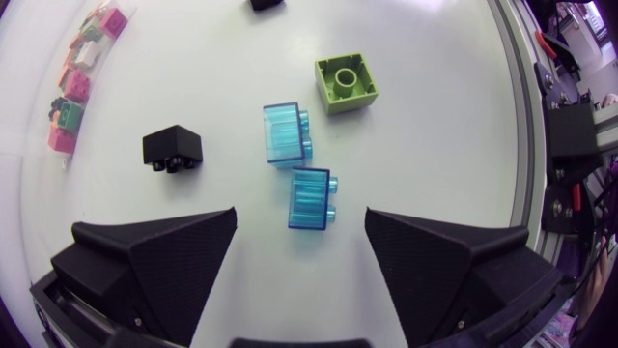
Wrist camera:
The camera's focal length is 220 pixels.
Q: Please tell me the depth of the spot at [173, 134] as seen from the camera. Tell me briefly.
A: The camera is 11.7 centimeters from the spot at [173, 134].
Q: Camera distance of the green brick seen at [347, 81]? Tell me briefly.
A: Somewhere near 13.4 centimeters.
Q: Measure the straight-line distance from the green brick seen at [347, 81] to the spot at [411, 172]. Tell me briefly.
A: I get 7.5 centimeters.
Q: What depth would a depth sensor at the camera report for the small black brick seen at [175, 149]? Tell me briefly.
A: Close to 11.5 centimeters.
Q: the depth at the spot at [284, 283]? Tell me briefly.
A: Somewhere near 13.0 centimeters.
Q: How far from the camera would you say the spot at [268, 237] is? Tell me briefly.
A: I'd estimate 13.5 centimeters.
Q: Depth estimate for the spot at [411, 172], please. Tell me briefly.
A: About 13.6 centimeters.
